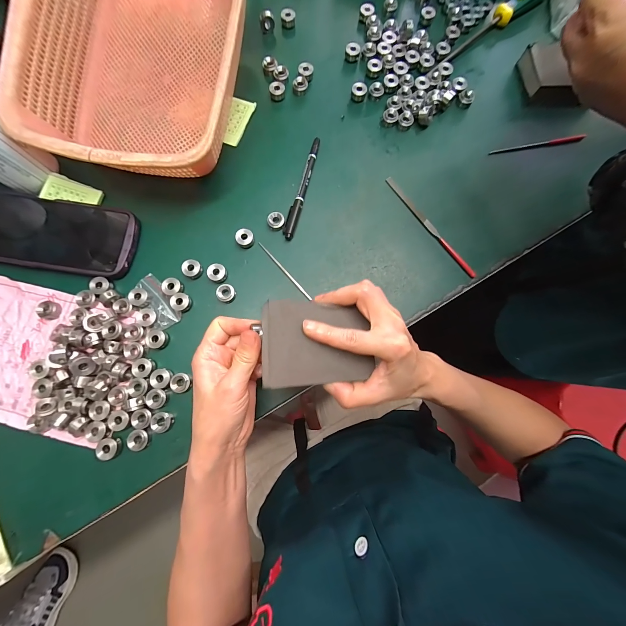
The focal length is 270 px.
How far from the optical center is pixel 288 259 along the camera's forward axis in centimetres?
31.2

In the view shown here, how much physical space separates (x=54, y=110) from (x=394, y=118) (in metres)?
0.396

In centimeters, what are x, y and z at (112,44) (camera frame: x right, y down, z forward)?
(-24.7, -33.0, 33.0)

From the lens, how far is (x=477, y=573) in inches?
5.99

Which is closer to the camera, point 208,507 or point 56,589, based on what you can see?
point 208,507

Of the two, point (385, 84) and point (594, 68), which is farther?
point (385, 84)

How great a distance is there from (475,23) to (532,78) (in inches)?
4.64

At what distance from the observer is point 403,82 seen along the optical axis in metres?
0.351

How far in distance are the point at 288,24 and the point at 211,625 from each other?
26.68 inches

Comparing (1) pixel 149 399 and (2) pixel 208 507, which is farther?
(1) pixel 149 399

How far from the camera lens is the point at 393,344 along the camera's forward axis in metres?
0.209

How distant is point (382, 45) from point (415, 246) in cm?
28.3

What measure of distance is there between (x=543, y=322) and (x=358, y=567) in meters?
0.364

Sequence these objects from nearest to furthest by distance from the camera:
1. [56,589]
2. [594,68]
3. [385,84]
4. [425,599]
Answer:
1. [425,599]
2. [594,68]
3. [385,84]
4. [56,589]

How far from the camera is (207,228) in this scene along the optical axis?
32.1 centimetres

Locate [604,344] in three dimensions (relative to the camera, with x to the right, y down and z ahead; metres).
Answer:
(0.319, 0.034, 0.295)

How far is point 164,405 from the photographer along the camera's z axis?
0.277 meters

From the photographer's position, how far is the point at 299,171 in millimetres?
332

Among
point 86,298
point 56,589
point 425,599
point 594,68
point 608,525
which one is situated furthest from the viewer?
point 56,589

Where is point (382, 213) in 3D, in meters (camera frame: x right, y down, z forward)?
(0.084, -0.119, 0.323)

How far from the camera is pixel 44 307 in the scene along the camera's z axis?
286mm

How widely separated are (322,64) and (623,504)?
0.557 m

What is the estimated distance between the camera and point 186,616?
22.2 centimetres
